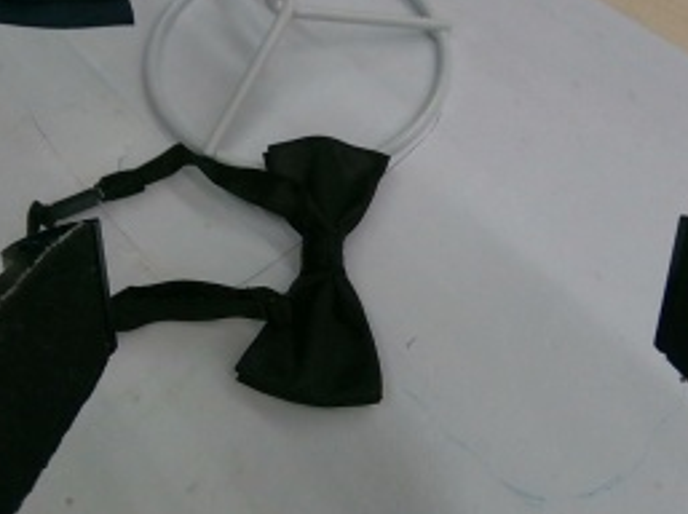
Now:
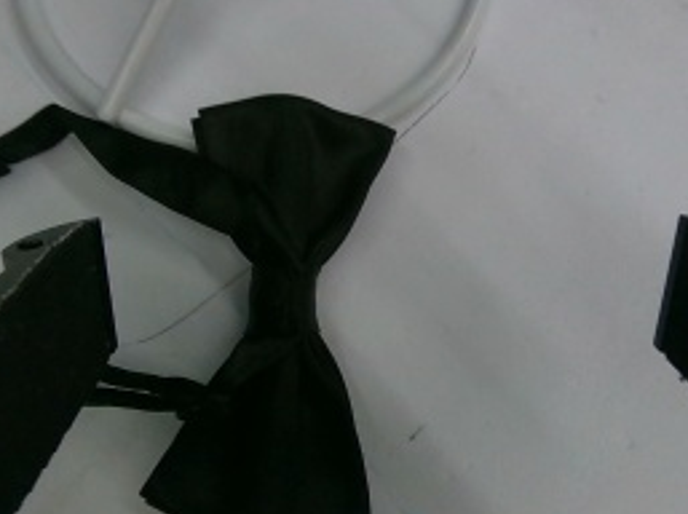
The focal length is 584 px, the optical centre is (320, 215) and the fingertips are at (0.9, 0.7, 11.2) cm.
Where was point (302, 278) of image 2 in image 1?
[335, 237]
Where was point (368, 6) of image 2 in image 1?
[370, 89]
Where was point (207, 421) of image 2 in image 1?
[278, 319]
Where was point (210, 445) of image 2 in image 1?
[279, 336]
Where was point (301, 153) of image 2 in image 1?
[330, 169]
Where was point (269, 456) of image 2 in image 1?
[317, 339]
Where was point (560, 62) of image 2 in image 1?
[496, 120]
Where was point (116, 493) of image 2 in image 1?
[216, 376]
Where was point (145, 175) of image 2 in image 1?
[235, 184]
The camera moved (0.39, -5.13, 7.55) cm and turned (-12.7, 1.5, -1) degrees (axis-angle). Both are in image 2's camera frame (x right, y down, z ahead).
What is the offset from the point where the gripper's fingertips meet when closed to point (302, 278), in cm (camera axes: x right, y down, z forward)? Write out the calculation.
Same point in image 1: (335, 237)
Lens distortion: small
Without the rotation = (335, 237) rotated by (12.7, -1.5, 1) degrees = (321, 106)
Parallax in y = 106 − 278 = -172 px
Pixels from centre = 106 − 215 = -109 px
Depth = (focal length × move down − pixels from centre × move ahead) / parallax = (584 × (-5.13) − (-109) × 7.55) / (-172) = (-2995.92 − (-822.95)) / (-172) = -2172.97 / (-172) = 12.6 cm
Right of the camera = (x − centre x) × depth / focal length = (302 − 320) × 12.6 / 584 = -0.4 cm
Down from the camera = (y − centre y) × depth / focal length = (278 − 215) × 12.6 / 584 = 1.4 cm
Offset = (right, down, depth) − fingertips = (-0.4, 1.4, 12.6) − (0.9, 0.7, 11.2) = (-1.3, 0.7, 1.4) cm
If I closed now, would that point be between the fingertips? maybe
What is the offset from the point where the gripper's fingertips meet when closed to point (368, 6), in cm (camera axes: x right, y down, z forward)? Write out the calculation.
Same point in image 1: (370, 89)
Lens distortion: small
Without the rotation = (370, 89) rotated by (12.7, -1.5, 1) degrees = (361, -54)
Parallax in y = -54 − 6 = -60 px
Pixels from centre = -54 − 215 = -269 px
Depth = (focal length × move down − pixels from centre × move ahead) / parallax = (584 × (-5.13) − (-269) × 7.55) / (-60) = (-2995.92 − (-2030.95)) / (-60) = -964.97 / (-60) = 16.1 cm
Right of the camera = (x − centre x) × depth / focal length = (368 − 320) × 16.1 / 584 = 1.3 cm
Down from the camera = (y − centre y) × depth / focal length = (6 − 215) × 16.1 / 584 = -5.8 cm
Offset = (right, down, depth) − fingertips = (1.3, -5.8, 16.1) − (0.9, 0.7, 11.2) = (0.4, -6.5, 4.9) cm
If I closed now, would that point be between the fingertips? no
